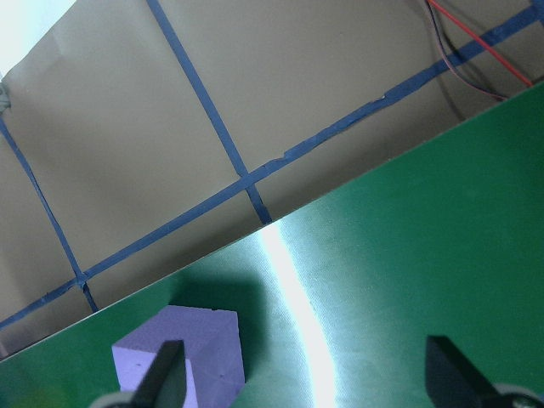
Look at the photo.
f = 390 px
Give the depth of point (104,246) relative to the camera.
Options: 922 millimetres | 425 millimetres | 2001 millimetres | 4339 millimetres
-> 425 millimetres
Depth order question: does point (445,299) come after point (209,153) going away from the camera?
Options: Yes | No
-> No
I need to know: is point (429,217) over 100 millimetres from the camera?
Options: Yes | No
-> Yes
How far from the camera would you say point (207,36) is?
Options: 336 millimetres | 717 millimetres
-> 336 millimetres
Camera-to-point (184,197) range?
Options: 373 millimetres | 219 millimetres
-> 373 millimetres
